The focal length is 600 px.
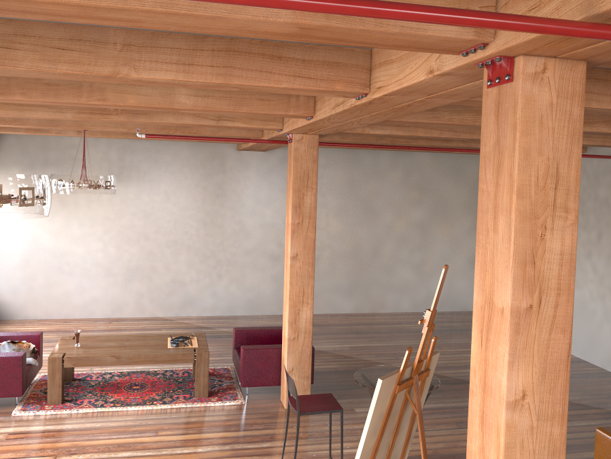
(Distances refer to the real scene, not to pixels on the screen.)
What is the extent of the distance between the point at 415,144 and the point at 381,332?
3561 mm

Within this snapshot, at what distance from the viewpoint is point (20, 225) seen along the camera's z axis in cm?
1040

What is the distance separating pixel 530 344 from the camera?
2410 mm

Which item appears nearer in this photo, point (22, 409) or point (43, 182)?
point (43, 182)

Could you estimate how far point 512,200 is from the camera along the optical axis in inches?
92.6

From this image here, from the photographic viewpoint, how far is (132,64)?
337cm

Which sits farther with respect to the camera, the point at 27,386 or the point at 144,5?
the point at 27,386

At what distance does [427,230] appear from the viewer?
12.1m

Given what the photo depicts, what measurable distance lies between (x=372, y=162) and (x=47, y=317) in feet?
21.6

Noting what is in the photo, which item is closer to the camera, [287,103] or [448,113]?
[287,103]

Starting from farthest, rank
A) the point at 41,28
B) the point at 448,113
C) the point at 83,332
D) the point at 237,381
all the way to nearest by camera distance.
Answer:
the point at 83,332
the point at 237,381
the point at 448,113
the point at 41,28

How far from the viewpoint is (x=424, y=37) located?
2.25 m

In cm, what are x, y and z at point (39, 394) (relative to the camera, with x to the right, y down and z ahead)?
(-306, 189, 701)

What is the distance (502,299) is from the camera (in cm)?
242

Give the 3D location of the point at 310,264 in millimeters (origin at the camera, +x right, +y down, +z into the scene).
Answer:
(61, 386, 6743)

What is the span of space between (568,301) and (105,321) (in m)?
9.46

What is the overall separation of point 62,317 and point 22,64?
327 inches

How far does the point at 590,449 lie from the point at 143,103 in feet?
17.6

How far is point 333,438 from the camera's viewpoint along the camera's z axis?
20.0 feet

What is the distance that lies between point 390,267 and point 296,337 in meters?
5.50

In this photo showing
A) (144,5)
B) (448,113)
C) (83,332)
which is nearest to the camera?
(144,5)

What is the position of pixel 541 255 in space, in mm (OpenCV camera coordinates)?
(934, 102, 2386)

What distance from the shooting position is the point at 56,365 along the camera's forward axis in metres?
6.67
